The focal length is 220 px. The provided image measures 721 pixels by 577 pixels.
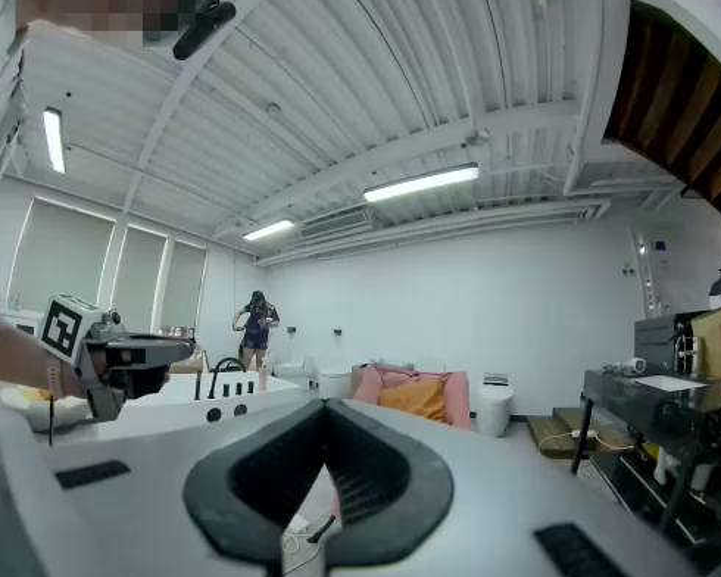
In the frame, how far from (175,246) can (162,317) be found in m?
1.368

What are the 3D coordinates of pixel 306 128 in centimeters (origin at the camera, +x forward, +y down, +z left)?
(182.3, -153.4, 47.1)

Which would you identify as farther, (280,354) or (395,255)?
(280,354)

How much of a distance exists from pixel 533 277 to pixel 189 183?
15.364 ft

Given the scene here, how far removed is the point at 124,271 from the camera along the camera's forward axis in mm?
2517

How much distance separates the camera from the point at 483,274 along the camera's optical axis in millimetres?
2863

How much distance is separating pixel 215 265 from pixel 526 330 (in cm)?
534.9

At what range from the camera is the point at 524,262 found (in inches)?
103.30

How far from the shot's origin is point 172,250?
326.4 centimetres

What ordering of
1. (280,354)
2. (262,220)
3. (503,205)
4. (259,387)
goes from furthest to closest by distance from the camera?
(280,354) → (262,220) → (503,205) → (259,387)

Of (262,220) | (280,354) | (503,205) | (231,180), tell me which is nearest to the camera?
(231,180)

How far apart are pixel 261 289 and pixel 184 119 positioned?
3.922 m

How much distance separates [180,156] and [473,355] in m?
4.322

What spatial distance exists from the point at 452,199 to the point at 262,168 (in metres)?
2.473

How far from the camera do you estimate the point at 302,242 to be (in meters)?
4.033

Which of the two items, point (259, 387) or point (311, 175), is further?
point (311, 175)

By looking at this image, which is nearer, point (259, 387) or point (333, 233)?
point (259, 387)

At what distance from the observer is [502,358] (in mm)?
2520

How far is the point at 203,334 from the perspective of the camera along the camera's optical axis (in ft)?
11.865

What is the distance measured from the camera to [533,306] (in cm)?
246.4

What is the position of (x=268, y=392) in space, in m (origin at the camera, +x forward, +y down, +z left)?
(1.481, 0.787, 0.677)

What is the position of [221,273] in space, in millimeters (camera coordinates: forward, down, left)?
(4088, -341, 2891)

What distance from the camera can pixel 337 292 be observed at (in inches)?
156.44
